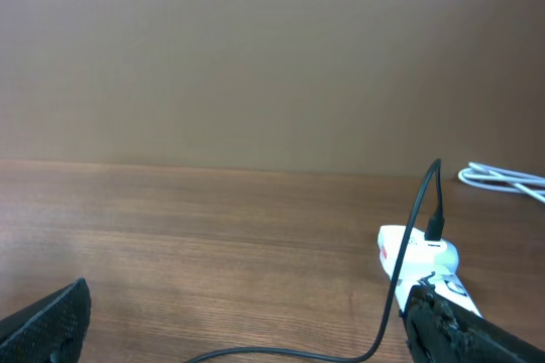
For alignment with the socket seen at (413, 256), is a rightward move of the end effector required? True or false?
true

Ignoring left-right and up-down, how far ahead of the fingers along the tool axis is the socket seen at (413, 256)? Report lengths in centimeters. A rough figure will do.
19

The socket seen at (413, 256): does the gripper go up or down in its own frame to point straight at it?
down

